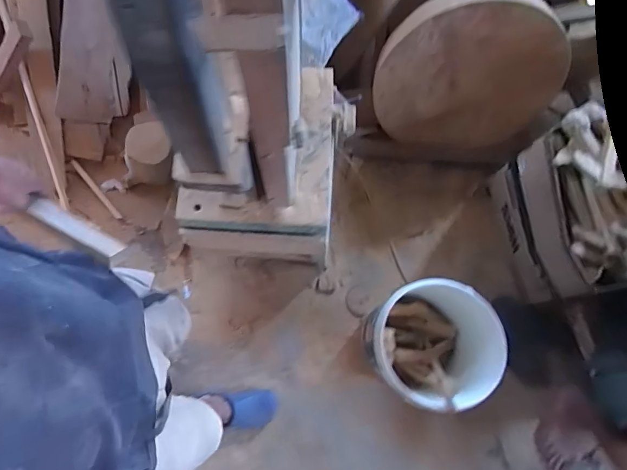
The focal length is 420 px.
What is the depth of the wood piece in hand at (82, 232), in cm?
61.0
